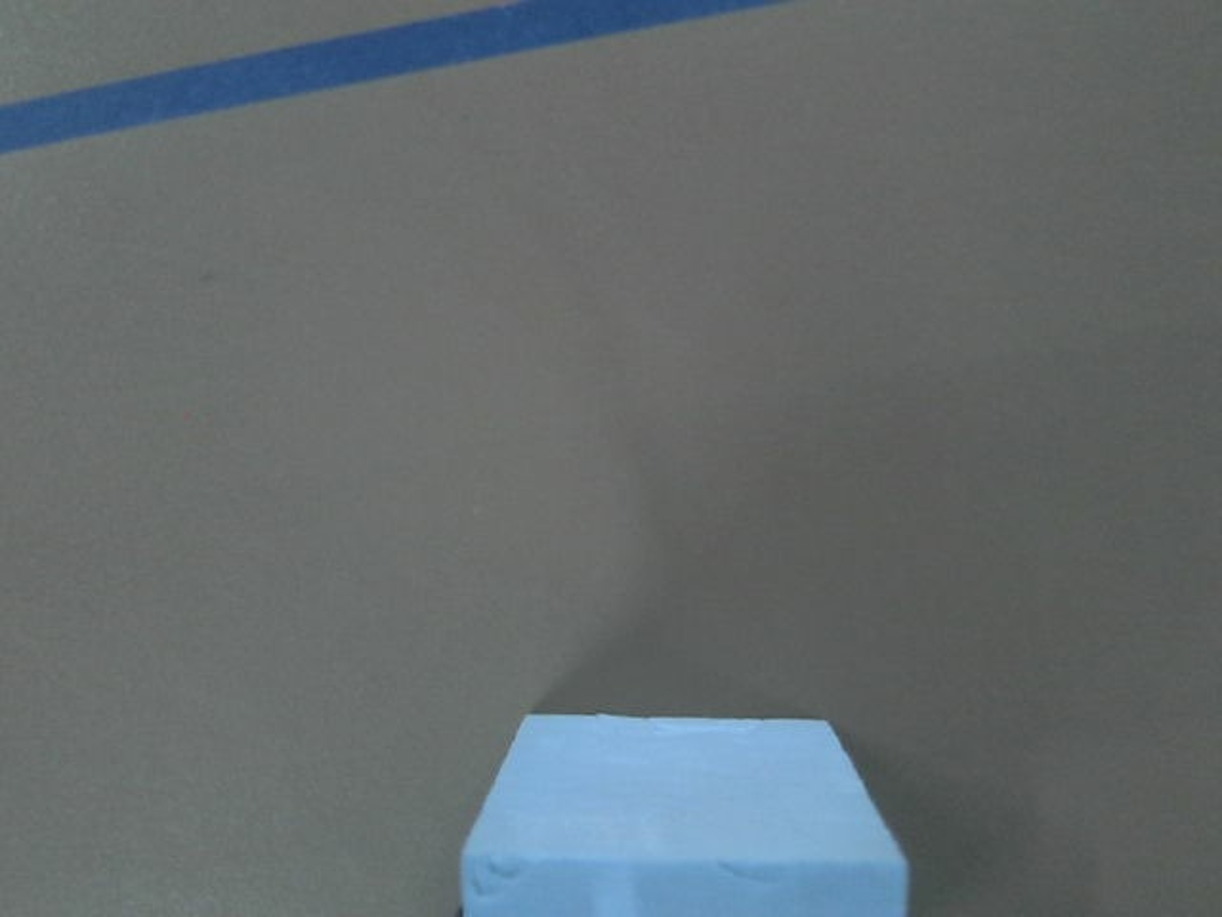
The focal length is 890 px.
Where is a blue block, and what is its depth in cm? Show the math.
Location: (617, 816)
Opposite edges: (480, 815), (877, 815)
Size in pixels = 877 − 480 = 397 px
Physical size ≈ 6.0 cm
Depth = focal length × physical size / size in pixels = 890 × 6.0 / 397 = 13.5 cm
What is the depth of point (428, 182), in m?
0.184
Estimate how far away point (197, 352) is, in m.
0.187
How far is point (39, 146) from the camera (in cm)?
18.7
